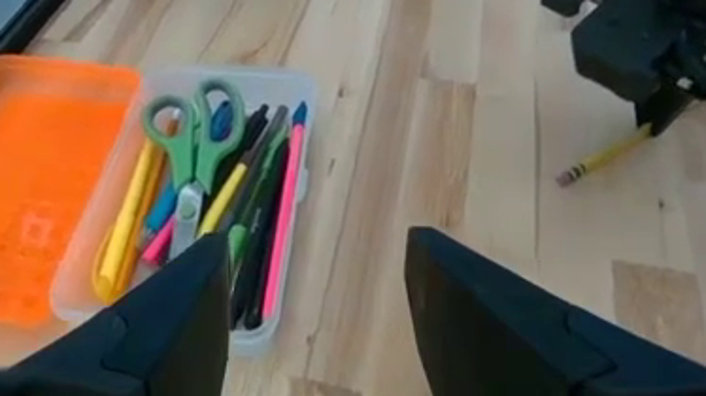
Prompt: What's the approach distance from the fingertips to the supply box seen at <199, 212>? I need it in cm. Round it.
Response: 26

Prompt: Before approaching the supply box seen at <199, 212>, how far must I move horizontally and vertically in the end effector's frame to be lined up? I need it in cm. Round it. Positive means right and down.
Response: -6, 12

